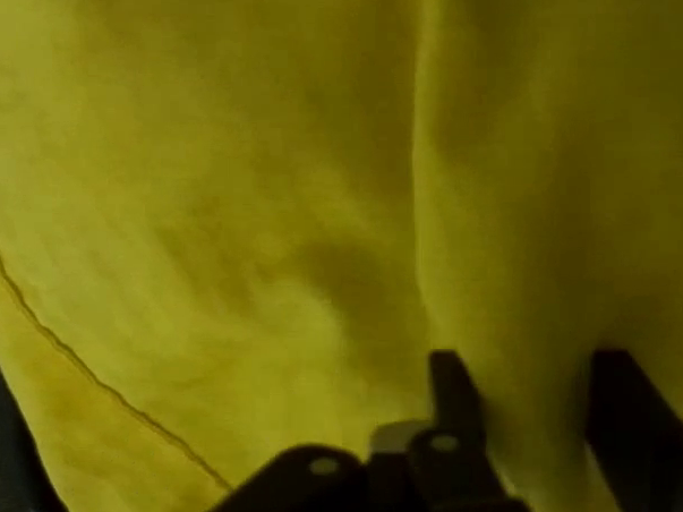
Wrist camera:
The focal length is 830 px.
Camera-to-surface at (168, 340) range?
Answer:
~20.9 cm
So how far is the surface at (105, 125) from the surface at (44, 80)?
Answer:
~1.8 cm
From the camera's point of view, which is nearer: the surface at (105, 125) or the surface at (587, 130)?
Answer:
the surface at (587, 130)
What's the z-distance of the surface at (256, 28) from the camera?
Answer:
~18.0 cm
